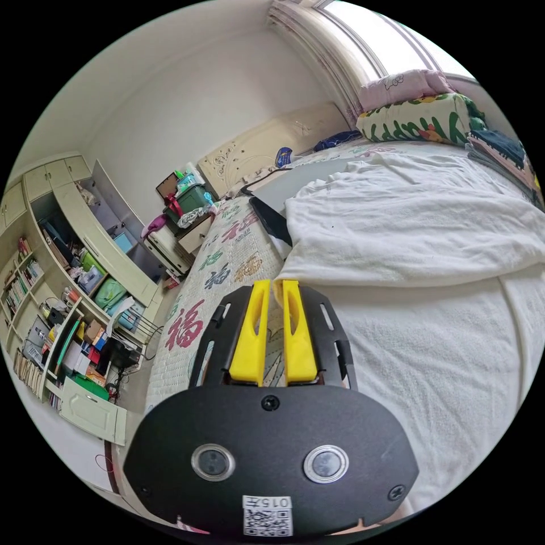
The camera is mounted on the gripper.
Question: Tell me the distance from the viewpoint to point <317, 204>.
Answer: From the viewpoint of this photo, point <317, 204> is 36.3 centimetres away.

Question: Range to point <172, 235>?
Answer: Seen from the camera, point <172, 235> lies at a depth of 203.1 centimetres.

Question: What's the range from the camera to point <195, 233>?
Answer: Seen from the camera, point <195, 233> lies at a depth of 176.2 centimetres.

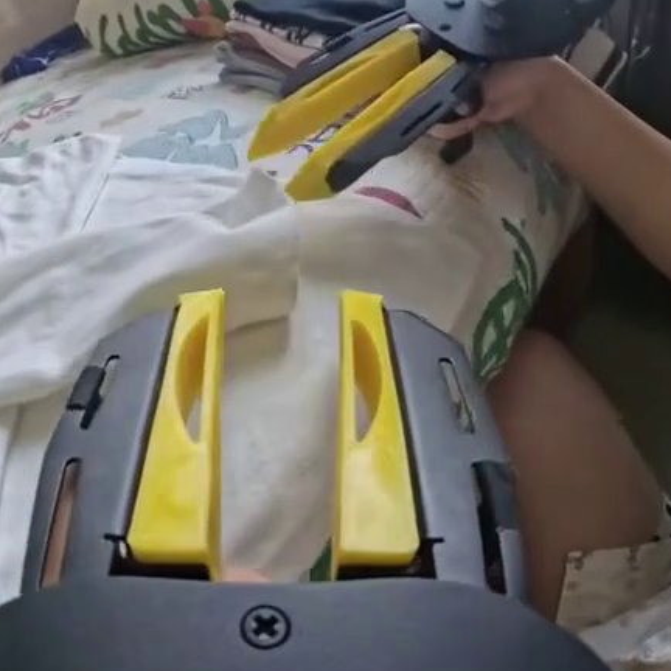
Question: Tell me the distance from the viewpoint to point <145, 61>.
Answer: From the viewpoint of this photo, point <145, 61> is 103.7 centimetres away.

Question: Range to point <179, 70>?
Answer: Seen from the camera, point <179, 70> lies at a depth of 82.7 centimetres.

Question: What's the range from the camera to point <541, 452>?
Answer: Seen from the camera, point <541, 452> lies at a depth of 49.3 centimetres.

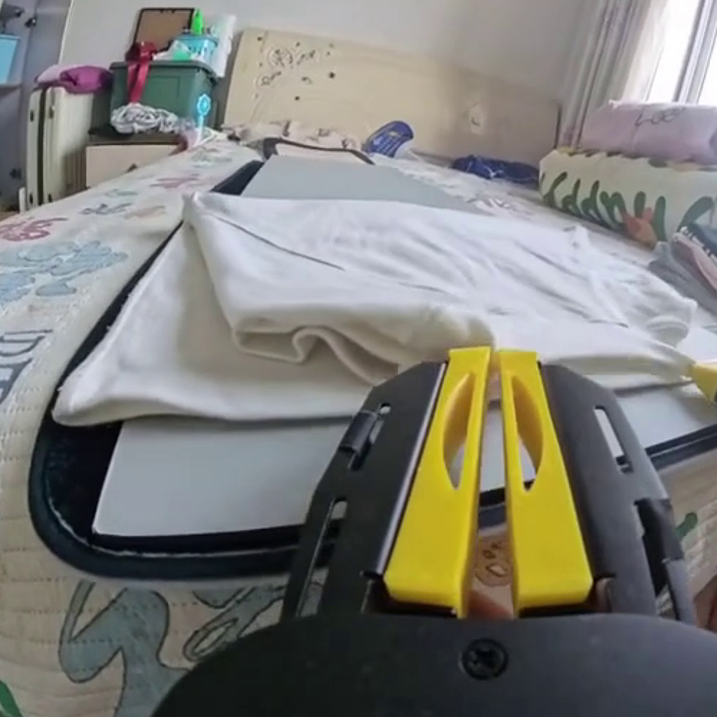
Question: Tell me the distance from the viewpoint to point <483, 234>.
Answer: From the viewpoint of this photo, point <483, 234> is 49.2 centimetres away.

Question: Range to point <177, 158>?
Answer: Seen from the camera, point <177, 158> lies at a depth of 146.0 centimetres.

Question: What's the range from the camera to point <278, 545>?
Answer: Seen from the camera, point <278, 545> lies at a depth of 16.3 centimetres.

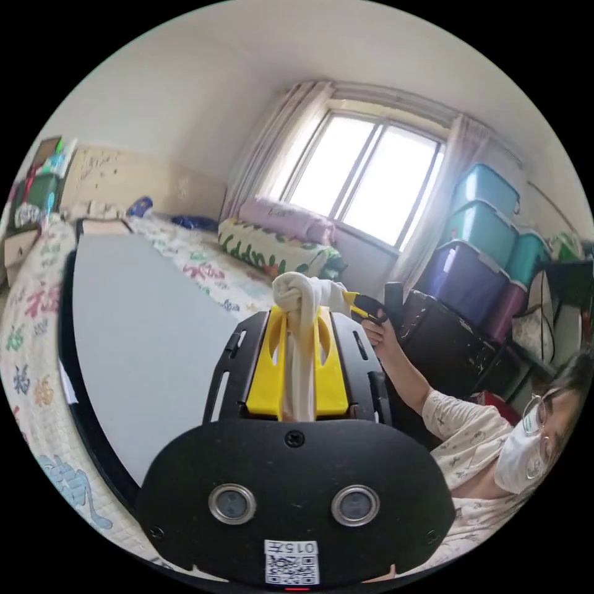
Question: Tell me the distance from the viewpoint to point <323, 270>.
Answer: From the viewpoint of this photo, point <323, 270> is 135.3 centimetres away.

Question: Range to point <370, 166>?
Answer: Seen from the camera, point <370, 166> lies at a depth of 169.7 centimetres.

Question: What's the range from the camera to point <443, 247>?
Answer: Seen from the camera, point <443, 247> lies at a depth of 103.0 centimetres.

